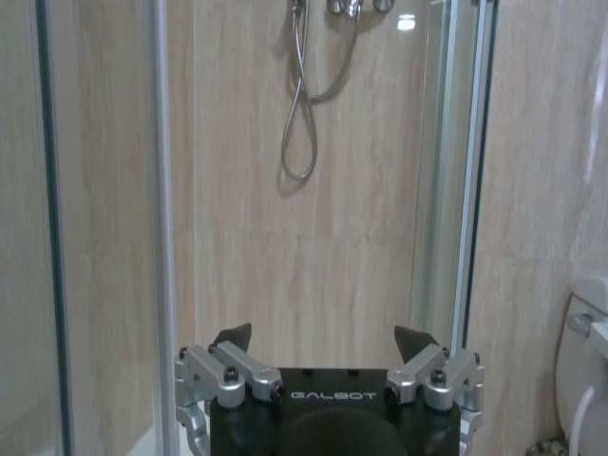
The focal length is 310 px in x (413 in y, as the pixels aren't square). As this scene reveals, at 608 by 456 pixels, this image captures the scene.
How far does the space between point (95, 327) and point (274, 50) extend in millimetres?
808

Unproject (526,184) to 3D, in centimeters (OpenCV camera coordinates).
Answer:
(65.3, -10.8, 92.5)

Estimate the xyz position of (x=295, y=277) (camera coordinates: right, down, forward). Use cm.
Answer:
(-4.7, 11.9, 108.5)

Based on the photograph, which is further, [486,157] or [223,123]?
[223,123]

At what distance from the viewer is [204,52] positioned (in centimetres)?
107.8

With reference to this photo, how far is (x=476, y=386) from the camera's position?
0.478 ft

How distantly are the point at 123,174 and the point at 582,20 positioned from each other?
129.9 centimetres

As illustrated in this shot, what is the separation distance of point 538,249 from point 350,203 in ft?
1.887

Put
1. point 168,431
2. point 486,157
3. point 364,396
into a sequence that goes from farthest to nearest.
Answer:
1. point 486,157
2. point 168,431
3. point 364,396

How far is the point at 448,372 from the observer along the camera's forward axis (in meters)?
0.137

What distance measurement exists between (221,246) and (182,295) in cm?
18.4

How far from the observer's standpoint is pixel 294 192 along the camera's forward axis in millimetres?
1066

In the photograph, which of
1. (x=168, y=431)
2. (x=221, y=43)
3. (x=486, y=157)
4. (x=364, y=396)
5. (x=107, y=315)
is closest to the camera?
(x=364, y=396)

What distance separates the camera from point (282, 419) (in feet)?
0.415

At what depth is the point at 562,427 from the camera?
0.856 m

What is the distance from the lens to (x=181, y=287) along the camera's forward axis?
1068 millimetres

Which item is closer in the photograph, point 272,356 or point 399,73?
point 399,73

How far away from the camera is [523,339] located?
3.104 ft

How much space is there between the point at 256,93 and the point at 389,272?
2.099ft

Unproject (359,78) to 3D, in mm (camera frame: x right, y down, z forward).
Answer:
(164, -377, 1008)

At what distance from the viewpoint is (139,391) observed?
2.938ft

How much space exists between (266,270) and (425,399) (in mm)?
992
